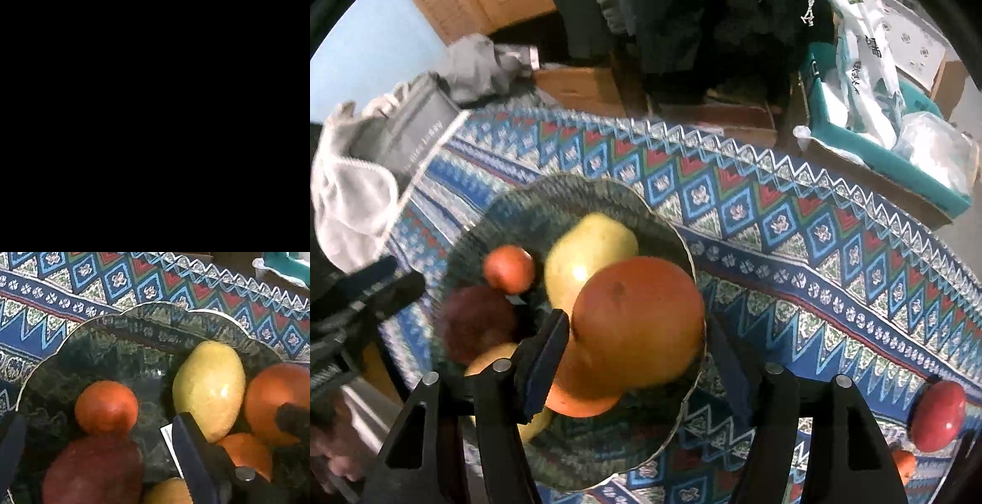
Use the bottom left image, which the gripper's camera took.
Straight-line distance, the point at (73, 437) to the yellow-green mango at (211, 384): 11.6cm.
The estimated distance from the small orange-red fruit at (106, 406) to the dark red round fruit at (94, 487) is 6.3cm.
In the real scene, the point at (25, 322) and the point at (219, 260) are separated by 51.8cm, point to point.
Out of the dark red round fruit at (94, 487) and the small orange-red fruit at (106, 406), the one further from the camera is the small orange-red fruit.
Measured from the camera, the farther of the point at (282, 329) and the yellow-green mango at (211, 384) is the point at (282, 329).
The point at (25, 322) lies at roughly 24.4cm from the camera.
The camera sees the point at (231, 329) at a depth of 24.8cm.
